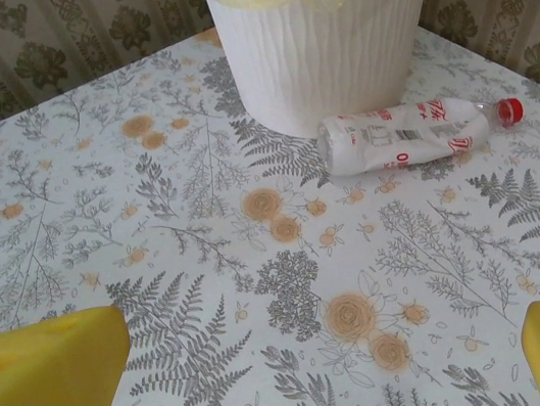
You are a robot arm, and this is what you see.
How long would a straight line from the bottle at (402, 136) to the red cap at (511, 110) be? A rough figure will do. Use a full sentence.
In the real scene, the bottle at (402, 136) and the red cap at (511, 110) are separated by 5 inches, point to point.

How big is the bottle along its longest side? A rough figure will do. Use a full sentence.
Measured along its longest side, the bottle is about 9 inches.

Can you tell how far the bottle is from the camera? A rough figure will do. Use a full sentence.
The bottle has a depth from the camera of 17 inches.

